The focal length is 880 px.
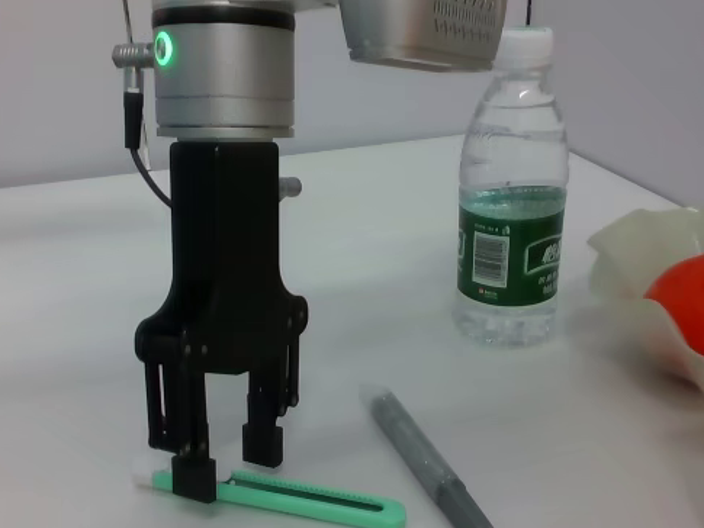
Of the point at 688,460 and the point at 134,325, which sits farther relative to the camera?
the point at 134,325

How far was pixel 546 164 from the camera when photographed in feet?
1.607

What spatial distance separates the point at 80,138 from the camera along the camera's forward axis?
85.0 centimetres

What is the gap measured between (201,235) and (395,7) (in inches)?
4.40

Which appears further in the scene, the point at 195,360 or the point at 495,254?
the point at 495,254

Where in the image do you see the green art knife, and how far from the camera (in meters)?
(312, 502), 0.386 meters

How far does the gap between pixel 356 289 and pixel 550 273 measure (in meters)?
0.147

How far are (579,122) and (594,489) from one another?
535 mm

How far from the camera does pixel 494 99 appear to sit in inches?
19.35

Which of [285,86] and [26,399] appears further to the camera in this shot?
[26,399]

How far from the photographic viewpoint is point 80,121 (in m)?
0.843

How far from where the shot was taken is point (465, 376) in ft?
1.632

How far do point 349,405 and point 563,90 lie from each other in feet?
1.741

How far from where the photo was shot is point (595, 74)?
32.79 inches

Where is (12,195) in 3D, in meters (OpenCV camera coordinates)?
(-0.316, -0.064, 0.814)

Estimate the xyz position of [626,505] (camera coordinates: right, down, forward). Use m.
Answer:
(0.121, 0.107, 0.394)

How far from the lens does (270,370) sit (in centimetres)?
39.1

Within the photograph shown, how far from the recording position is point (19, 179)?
845 millimetres

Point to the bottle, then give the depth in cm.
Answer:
[511, 200], 49.1 cm
